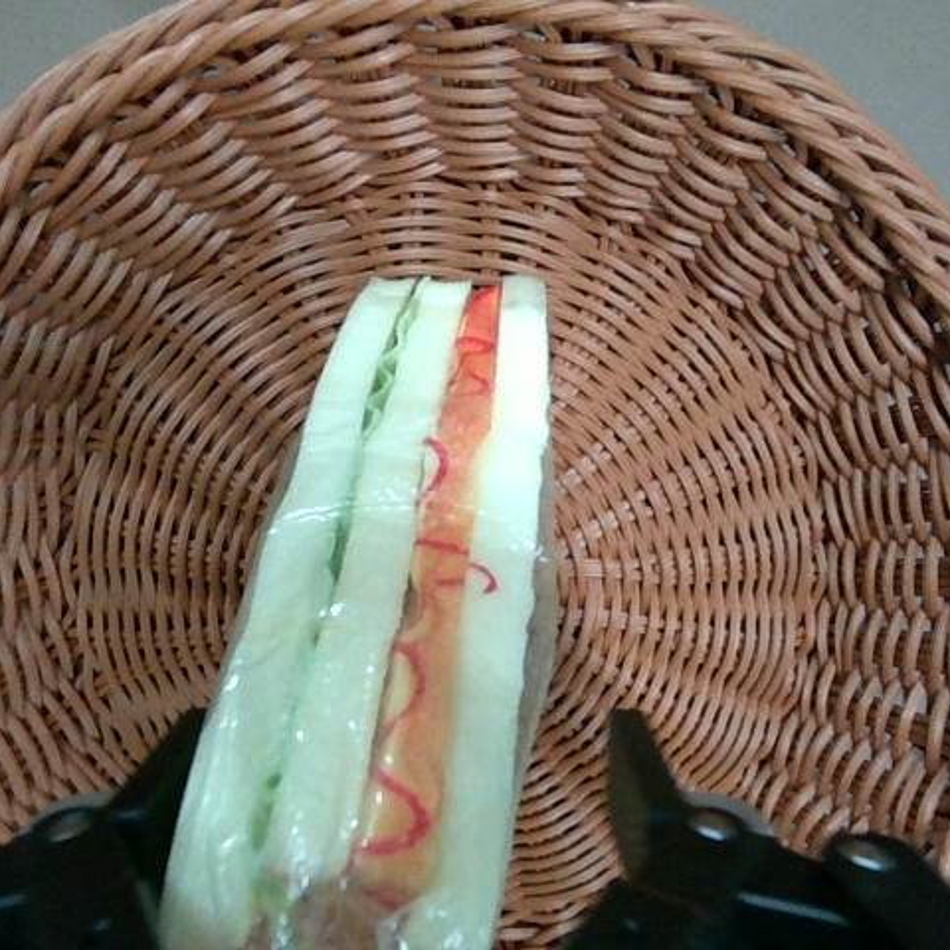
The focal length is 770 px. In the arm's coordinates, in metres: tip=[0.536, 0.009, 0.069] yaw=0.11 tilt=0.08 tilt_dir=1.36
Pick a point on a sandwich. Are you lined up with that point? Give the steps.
Sandwich: pixel (410, 747)
Where the gripper would land: (421, 730)
Gap right in the picture ≈ 0.001 m
Gap up in the picture ≈ 0.016 m, after correcting for the viewing angle (in raw pixels, the point is below the landing spot)
Picture right, in the arm's axes = (cos(yaw), sin(yaw)) = (cos(0.11), sin(0.11)) = (0.994, 0.110)
Picture up, in the arm's axes = (-sin(yaw), cos(yaw)) = (-0.110, 0.994)
Move = gap right × picture right + gap up × picture up = 0.001 × (0.994, 0.110) + 0.016 × (-0.110, 0.994) = (-0.001, 0.016) m
Goal = tip + move = (0.536, 0.009) + (-0.001, 0.016) = (0.535, 0.025) m
Distance to move = √((-0.001)² + 0.016²) = 0.016 m
Lined up (within 0.02 m)? 0.016 < 0.02, so yes
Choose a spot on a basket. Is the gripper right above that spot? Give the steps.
Basket: pixel (790, 394)
Where the gripper would land: (421, 730)
Gap right in the picture ≈ 0.102 m
Gap up in the picture ≈ 0.072 m
Picture right, in the arm's axes = (cos(yaw), sin(yaw)) = (cos(0.11), sin(0.11)) = (0.994, 0.110)
Picture up, in the arm's axes = (-sin(yaw), cos(yaw)) = (-0.110, 0.994)
Move = gap right × picture right + gap up × picture up = 0.102 × (0.994, 0.110) + 0.072 × (-0.110, 0.994) = (0.093, 0.083) m
Goal = tip + move = (0.536, 0.009) + (0.093, 0.083) = (0.629, 0.092) m
Distance to move = √(0.093² + 0.083²) = 0.125 m
Lined up (within 0.02 m)? 0.125 ≥ 0.02, so no
